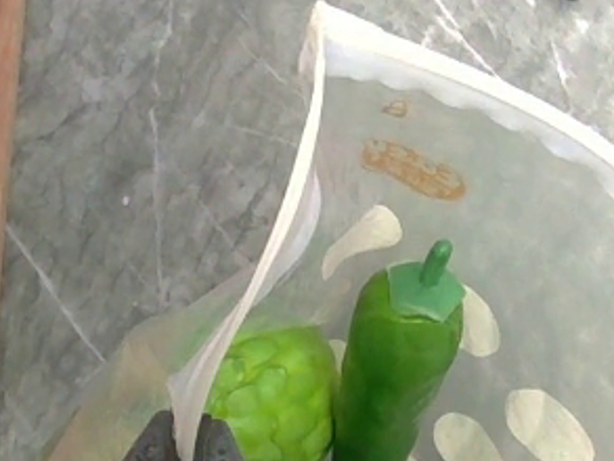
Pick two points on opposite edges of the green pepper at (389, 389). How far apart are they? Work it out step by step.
Physical size ≈ 2.8 cm
Edge pixels: (340, 377), (431, 400)
Size in the image = √((431 − 340)² + (400 − 377)²) = 94 px
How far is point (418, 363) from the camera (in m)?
0.252
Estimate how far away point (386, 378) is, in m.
0.260
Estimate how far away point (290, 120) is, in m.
0.414
